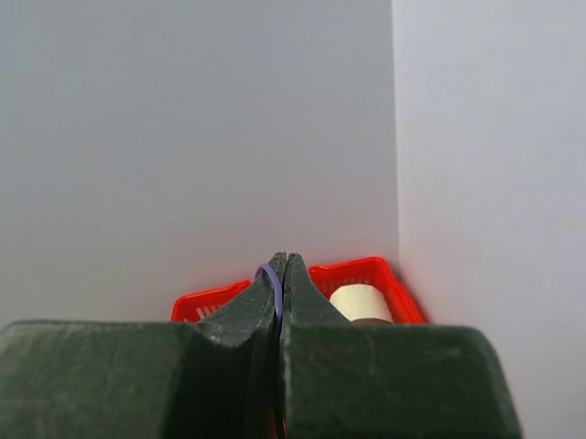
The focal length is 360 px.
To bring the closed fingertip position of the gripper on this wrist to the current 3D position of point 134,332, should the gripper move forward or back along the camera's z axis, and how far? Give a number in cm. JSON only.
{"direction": "back", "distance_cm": 11.6}

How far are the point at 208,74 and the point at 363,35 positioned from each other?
24.2 centimetres

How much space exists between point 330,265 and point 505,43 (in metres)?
0.517

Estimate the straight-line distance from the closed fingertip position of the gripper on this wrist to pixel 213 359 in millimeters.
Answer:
106

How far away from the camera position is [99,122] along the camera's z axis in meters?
0.565

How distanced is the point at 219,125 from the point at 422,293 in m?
0.458

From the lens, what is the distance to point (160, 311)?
2.532 ft

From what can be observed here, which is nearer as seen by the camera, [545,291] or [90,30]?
[545,291]

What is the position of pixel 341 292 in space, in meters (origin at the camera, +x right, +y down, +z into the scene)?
(0.081, 0.147, 0.707)

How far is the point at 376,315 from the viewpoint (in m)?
0.653

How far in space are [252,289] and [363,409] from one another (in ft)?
0.251

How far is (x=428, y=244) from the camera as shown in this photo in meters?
0.576

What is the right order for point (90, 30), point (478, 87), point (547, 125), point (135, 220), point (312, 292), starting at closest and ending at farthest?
point (312, 292)
point (547, 125)
point (478, 87)
point (90, 30)
point (135, 220)

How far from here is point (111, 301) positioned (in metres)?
0.744

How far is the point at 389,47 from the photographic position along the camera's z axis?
547mm

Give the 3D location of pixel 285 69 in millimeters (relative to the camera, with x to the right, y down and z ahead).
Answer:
(-23, -228, 551)

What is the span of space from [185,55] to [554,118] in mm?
474

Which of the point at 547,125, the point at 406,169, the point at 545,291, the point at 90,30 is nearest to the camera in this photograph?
the point at 547,125

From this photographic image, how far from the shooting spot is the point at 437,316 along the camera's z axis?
1.943 ft

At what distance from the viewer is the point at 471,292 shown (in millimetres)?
457

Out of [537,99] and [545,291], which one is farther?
[545,291]

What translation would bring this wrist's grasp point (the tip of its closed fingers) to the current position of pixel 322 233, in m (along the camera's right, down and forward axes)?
(0.050, 0.013, 0.564)

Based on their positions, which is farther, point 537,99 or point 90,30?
point 90,30

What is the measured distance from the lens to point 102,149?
0.587 metres

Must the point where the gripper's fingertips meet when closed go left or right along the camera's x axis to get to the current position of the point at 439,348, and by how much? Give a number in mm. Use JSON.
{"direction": "right", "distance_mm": 18}

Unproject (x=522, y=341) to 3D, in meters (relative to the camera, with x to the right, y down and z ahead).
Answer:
(0.226, 0.126, 0.362)

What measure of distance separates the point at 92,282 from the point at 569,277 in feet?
2.526
